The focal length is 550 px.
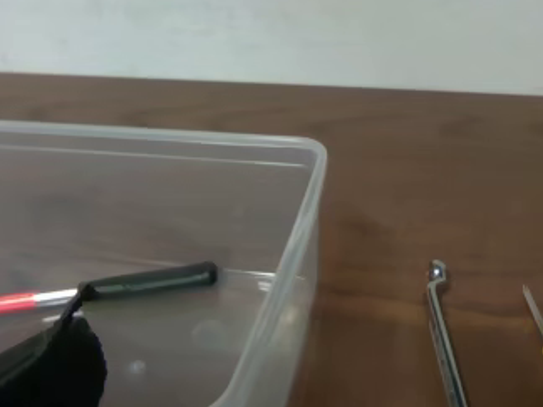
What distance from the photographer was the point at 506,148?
474mm

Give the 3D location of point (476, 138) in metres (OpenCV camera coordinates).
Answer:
(0.197, -0.062, 0.496)

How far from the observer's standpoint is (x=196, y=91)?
0.639 metres

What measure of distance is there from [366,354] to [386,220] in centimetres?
12.6

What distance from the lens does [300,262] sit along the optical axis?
24.4cm

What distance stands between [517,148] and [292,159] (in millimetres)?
269

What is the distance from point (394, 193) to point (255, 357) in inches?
10.24

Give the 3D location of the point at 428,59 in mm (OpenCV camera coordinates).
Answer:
(171, -157, 567)

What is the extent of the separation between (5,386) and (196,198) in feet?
0.880

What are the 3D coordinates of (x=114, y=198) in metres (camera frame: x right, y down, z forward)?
(-0.096, -0.004, 0.362)

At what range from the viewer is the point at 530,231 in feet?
1.233

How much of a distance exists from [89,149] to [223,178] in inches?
3.28

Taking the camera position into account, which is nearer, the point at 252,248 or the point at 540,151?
the point at 252,248

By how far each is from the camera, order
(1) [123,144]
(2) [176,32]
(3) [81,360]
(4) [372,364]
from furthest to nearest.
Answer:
(2) [176,32] → (1) [123,144] → (4) [372,364] → (3) [81,360]

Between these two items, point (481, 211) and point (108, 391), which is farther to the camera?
point (481, 211)

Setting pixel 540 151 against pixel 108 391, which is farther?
pixel 540 151

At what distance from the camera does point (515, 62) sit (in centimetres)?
54.2

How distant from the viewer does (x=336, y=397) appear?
0.289m

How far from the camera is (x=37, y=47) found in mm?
697

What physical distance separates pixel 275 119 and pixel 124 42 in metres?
0.226

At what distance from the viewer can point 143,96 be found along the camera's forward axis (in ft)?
2.090

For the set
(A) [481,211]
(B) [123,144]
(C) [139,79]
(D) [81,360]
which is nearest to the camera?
(D) [81,360]

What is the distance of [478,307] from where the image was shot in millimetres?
326
